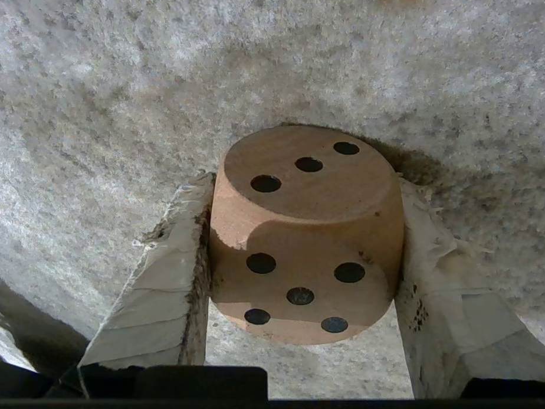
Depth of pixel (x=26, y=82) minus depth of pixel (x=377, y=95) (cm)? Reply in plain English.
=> The additional distance from the camera to pixel (x=26, y=82), beyond pixel (x=377, y=95), is 4.8 centimetres.
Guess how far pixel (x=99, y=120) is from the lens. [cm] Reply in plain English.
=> Pixel (x=99, y=120) lies at roughly 15.6 centimetres from the camera.
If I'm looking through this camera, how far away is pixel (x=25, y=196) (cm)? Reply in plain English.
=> The camera is separated from pixel (x=25, y=196) by 22.5 centimetres.
